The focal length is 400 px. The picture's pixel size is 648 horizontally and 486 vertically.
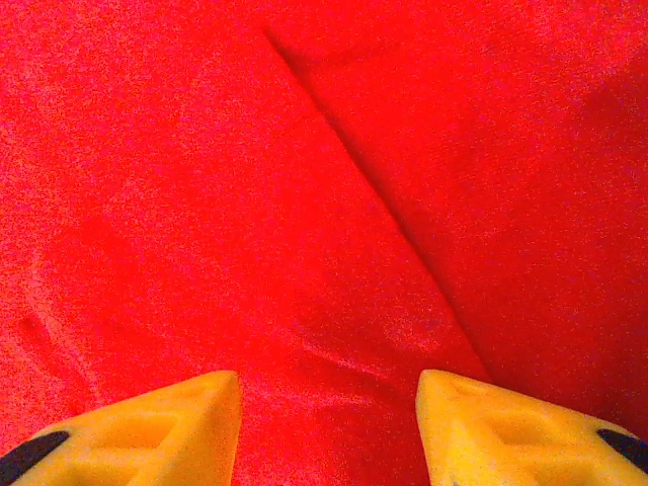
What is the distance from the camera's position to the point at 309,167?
0.094 m

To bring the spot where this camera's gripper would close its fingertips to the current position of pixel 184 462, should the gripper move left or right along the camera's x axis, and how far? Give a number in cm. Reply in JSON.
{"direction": "left", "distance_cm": 2.2}

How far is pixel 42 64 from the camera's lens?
11.7 cm

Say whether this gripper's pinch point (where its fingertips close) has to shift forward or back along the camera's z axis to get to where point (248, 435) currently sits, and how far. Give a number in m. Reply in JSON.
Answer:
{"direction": "forward", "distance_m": 0.019}

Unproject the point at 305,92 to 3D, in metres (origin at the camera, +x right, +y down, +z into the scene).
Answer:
(-0.005, -0.033, 0.089)

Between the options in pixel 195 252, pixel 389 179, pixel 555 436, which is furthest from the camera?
pixel 195 252

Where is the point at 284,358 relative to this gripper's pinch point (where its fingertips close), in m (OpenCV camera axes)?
(-0.012, -0.004, 0.011)

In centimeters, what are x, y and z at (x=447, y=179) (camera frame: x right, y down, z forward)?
(2.5, -1.2, 8.2)

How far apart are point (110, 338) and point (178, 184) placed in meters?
0.053

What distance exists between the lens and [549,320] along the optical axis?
0.081 m

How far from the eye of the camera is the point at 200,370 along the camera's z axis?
0.114 m

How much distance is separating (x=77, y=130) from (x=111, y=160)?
0.052 feet

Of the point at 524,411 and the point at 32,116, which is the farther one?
the point at 32,116

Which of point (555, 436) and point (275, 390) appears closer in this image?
point (555, 436)

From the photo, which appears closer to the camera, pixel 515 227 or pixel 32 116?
pixel 515 227

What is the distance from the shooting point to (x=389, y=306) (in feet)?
0.307

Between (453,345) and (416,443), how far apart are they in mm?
30

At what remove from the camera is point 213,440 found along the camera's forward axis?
0.073 m

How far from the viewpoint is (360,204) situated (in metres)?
0.092

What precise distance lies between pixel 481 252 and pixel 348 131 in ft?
0.128

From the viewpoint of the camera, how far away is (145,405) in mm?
72

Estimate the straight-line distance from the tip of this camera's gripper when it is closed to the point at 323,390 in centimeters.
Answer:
0.9

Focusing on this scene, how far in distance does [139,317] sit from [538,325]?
106 mm

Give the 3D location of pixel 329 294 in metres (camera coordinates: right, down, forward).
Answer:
(0.000, 0.013, 0.097)

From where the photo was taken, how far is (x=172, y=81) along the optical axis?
102 millimetres

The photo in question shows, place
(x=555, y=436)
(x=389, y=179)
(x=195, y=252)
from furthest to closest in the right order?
1. (x=195, y=252)
2. (x=389, y=179)
3. (x=555, y=436)

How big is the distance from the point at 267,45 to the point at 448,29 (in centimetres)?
3.9
